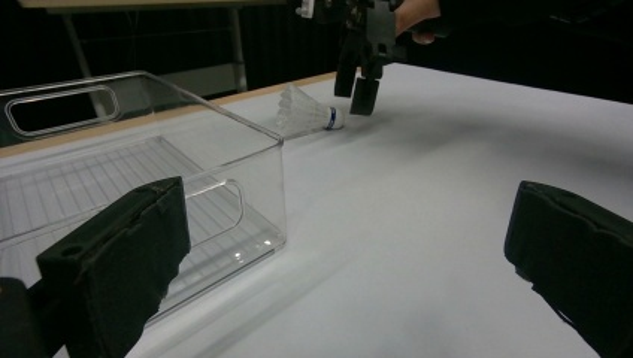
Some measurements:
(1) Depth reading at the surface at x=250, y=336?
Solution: About 16.9 cm
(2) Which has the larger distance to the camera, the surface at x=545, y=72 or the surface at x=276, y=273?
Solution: The surface at x=545, y=72
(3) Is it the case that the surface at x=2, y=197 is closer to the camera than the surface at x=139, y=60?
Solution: Yes
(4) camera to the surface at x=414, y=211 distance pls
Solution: About 26.3 cm
